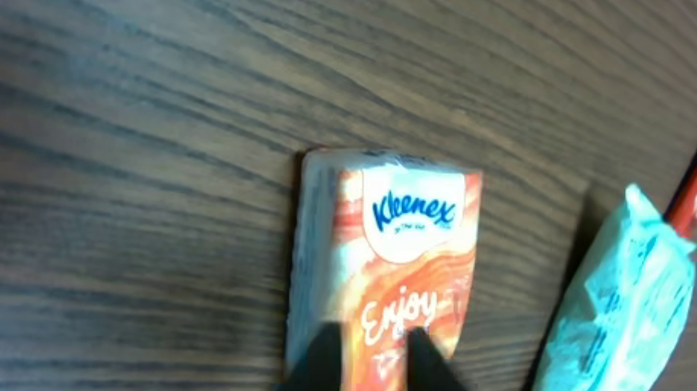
how far away is the orange Kleenex tissue pack at 388,239 from the camera in this shot
A. 14.7 inches B. 8.6 inches C. 5.0 inches
=> C
how far away is the surface at 300,184 from the camera in this shot
A. 5.6 inches B. 3.7 inches C. 8.5 inches
=> A
how far away is the surface at 414,204 from the camera in this shot
A. 9.6 inches B. 5.1 inches
=> B
how far away is the surface at 598,11 from the camera in this shot
A. 3.9 inches B. 1.8 inches C. 18.0 inches D. 8.3 inches
=> D
how far away is the surface at 285,8 from the camera in this shot
A. 5.1 inches B. 2.6 inches
=> A
how far away is the surface at 327,362 from the camera in this shot
A. 0.7 inches B. 1.4 inches C. 3.0 inches
=> C
Tell me the distance from the viewpoint to the surface at 201,224.
A. 5.1 inches B. 2.7 inches
=> A
